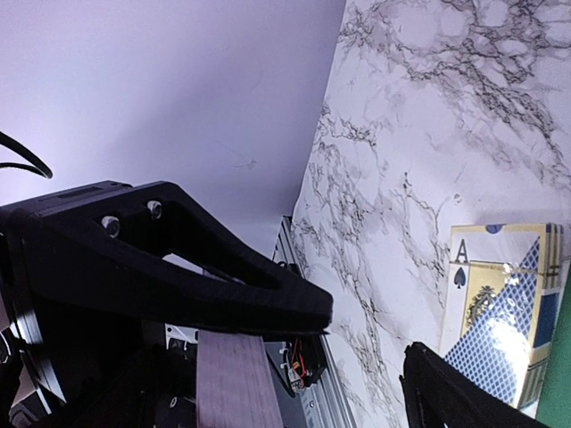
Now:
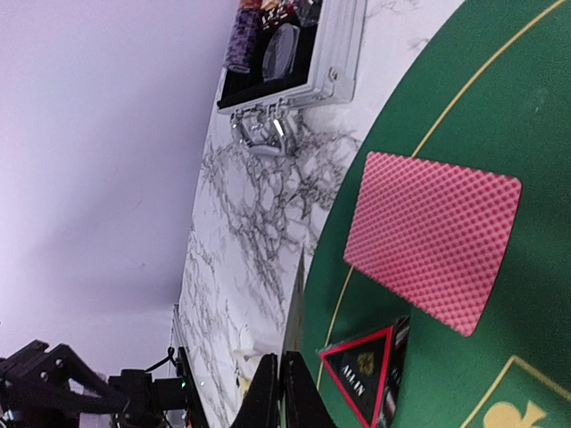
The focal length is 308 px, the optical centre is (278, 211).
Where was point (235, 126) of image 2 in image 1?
out of view
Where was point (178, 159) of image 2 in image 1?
[307, 34]
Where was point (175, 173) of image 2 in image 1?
[302, 50]
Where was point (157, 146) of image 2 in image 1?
[282, 17]
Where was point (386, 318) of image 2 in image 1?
out of view
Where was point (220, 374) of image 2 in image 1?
[377, 286]
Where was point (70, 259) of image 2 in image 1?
[163, 152]
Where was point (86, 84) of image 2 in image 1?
out of view
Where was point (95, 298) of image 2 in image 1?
hidden
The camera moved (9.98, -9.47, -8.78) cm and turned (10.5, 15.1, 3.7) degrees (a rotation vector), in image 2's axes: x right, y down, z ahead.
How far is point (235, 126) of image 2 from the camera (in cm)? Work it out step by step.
Same point in image 1: out of view, so can't triangulate
Depth by eye ≈ 30.3 cm
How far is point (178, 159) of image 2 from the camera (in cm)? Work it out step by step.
Same point in image 1: (307, 34)
Lens distortion: too large to triangulate
Depth by eye ≈ 55.2 cm
